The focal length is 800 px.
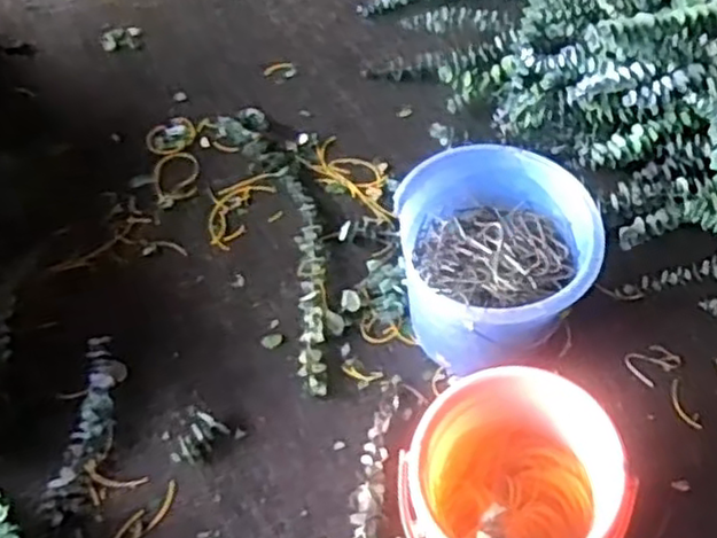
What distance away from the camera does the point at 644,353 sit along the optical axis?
0.936 m

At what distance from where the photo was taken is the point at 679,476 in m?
0.845

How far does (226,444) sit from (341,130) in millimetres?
483

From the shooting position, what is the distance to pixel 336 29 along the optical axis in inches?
49.55

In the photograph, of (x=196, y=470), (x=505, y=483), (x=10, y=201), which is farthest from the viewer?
(x=10, y=201)

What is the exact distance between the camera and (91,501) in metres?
0.876

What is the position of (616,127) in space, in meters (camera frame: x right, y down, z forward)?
(0.325, -0.177, 0.963)

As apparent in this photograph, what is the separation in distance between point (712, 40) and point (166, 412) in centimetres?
76.9

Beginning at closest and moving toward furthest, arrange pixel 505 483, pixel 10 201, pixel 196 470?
1. pixel 505 483
2. pixel 196 470
3. pixel 10 201

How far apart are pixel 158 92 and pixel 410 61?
36.7 cm

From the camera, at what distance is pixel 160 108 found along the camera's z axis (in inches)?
47.62

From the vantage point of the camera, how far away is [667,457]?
2.824 ft

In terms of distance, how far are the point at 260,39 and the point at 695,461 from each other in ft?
2.867

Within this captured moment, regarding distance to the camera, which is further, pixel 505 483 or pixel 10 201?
pixel 10 201

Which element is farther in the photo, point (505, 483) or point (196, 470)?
point (196, 470)

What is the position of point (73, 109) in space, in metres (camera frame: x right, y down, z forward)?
(-0.386, -0.224, 1.200)

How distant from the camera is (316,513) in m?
0.861

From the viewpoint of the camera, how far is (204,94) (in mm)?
1222

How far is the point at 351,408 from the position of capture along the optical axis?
36.34 inches

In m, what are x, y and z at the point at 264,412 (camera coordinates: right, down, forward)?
(-0.099, 0.160, 0.932)

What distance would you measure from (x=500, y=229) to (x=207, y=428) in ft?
1.266

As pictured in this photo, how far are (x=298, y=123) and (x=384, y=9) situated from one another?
0.816ft
